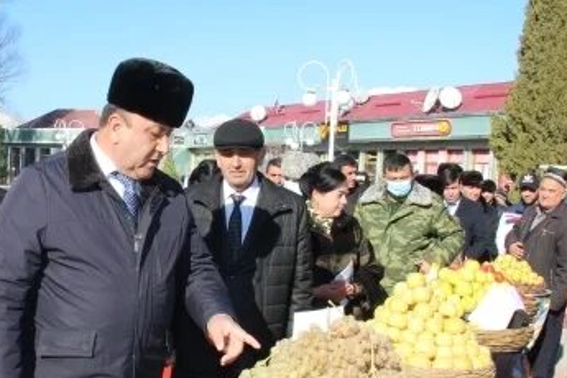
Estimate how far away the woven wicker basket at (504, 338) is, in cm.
456.2
